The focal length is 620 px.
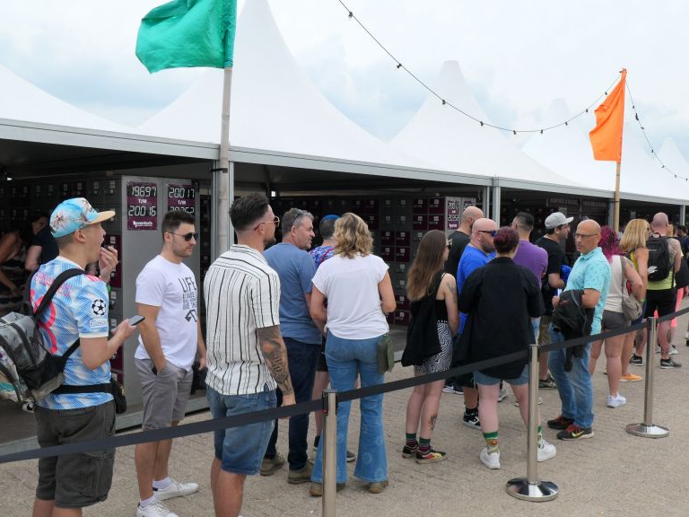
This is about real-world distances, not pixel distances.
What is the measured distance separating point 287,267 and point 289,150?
9.05 ft

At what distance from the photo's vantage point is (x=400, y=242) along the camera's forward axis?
9.36 metres

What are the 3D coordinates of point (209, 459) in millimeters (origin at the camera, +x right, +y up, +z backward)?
(-1000, -1484, -4578)

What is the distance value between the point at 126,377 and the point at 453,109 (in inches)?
465

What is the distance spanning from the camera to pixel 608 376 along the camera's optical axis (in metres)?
5.90

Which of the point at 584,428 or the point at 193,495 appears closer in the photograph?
the point at 193,495

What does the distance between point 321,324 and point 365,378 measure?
1.48 ft

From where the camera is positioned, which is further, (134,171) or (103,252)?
(134,171)

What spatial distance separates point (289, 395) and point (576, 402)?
3063mm

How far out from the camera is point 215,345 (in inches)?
119

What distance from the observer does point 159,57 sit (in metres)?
5.31

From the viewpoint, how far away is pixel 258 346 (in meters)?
2.96

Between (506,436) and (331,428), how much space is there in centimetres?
278

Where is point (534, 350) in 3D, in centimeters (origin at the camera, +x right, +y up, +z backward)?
(119, -58, -386)

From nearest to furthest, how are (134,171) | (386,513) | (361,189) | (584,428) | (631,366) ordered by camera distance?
(386,513)
(584,428)
(134,171)
(631,366)
(361,189)

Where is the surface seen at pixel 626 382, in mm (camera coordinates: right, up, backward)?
(3192, -1406, -6961)

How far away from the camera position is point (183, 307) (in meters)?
3.72

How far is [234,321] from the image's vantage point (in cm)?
297

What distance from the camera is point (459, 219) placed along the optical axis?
9.19 m

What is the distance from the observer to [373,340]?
3.84 m

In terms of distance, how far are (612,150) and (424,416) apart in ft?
28.5

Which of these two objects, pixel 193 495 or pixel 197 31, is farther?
pixel 197 31

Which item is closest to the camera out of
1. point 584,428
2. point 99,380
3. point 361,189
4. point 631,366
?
point 99,380
